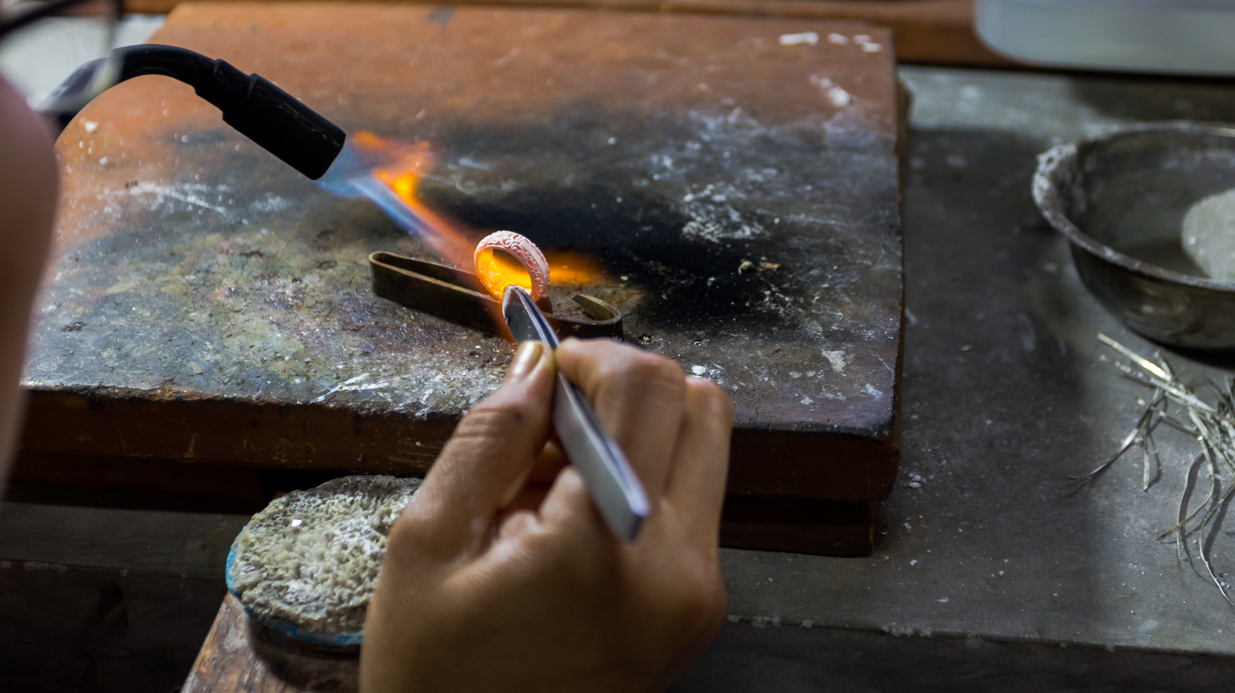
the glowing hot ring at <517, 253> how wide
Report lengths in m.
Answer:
0.024
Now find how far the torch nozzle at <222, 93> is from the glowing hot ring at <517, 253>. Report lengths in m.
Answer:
0.094
